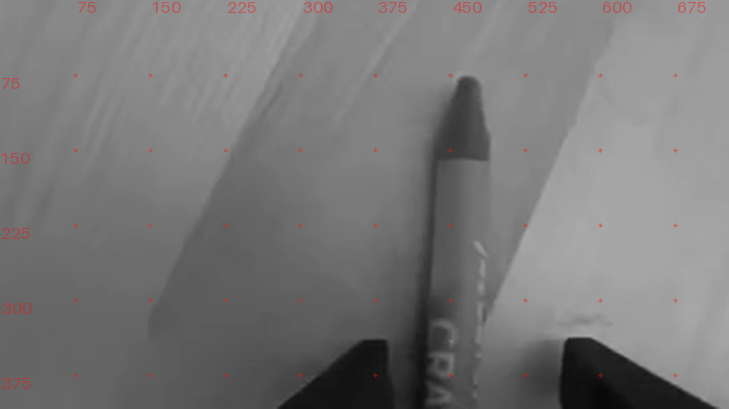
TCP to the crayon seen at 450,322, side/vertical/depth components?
Left by 0.1 in; up by 0.4 in; back by 0.2 in
